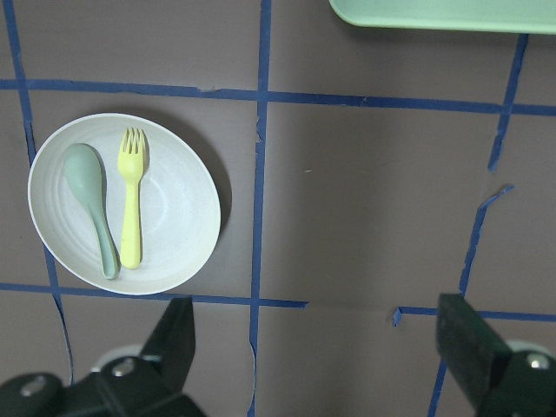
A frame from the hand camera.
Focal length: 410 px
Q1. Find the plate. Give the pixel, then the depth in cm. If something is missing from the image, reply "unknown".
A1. (177,218), 45 centimetres

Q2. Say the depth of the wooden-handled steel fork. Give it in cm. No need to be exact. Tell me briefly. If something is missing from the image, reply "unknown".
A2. unknown

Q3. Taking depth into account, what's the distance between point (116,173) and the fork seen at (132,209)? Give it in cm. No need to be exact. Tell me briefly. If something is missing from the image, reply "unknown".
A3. I'd say 4 centimetres.

